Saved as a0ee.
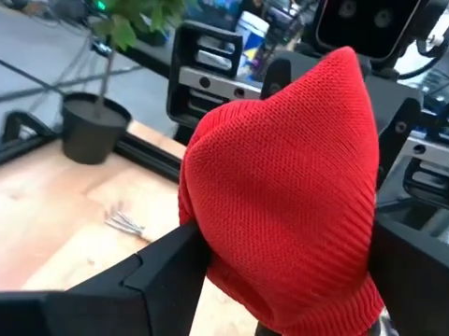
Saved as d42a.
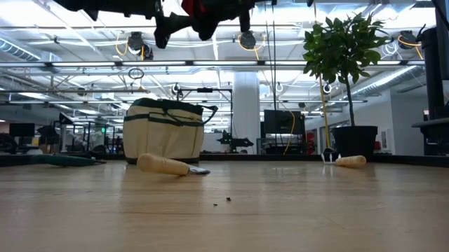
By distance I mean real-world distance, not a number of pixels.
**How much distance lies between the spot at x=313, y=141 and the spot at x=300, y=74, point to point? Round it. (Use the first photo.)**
8 centimeters.

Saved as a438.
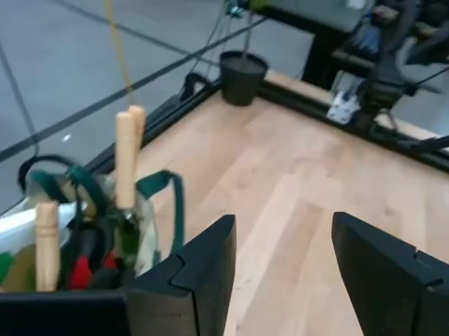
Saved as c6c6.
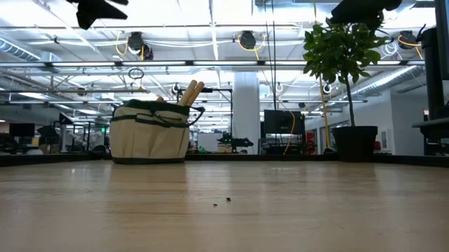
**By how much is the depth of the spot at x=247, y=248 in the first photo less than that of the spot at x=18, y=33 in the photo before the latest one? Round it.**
262 centimeters.

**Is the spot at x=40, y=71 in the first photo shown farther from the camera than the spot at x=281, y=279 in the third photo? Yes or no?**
Yes.

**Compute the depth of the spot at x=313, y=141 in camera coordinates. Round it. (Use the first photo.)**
8 centimeters.

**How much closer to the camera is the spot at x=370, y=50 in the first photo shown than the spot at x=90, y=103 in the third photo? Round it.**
197 centimeters.

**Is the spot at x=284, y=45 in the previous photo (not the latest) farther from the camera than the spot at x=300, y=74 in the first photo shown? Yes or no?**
Yes.

